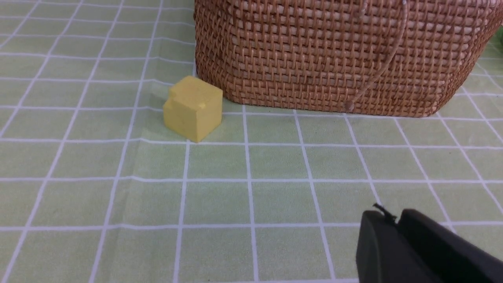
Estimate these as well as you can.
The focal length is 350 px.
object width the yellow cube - 4.8 centimetres
